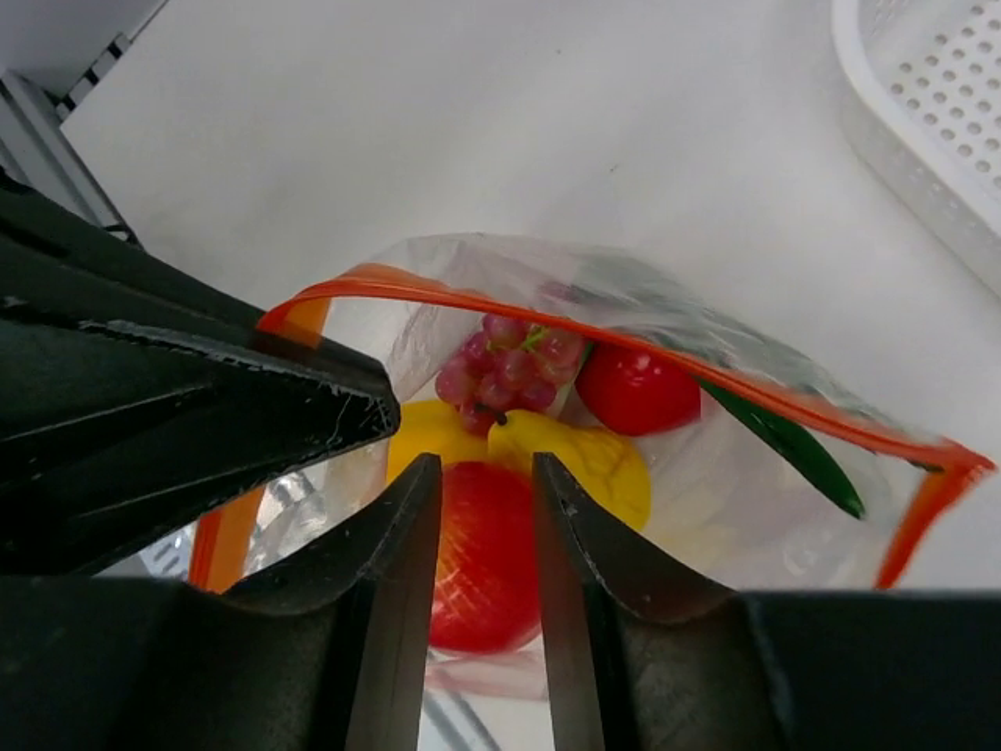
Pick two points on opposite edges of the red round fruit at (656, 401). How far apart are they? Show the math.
True size ≈ 6.5 cm
Opposite edges: (579, 374), (699, 417)
Size in pixels = sqrt((699 - 579)^2 + (417 - 374)^2) = 127 px
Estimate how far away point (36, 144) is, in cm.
48.8
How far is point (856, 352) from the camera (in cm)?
32.0
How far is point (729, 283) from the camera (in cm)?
34.0
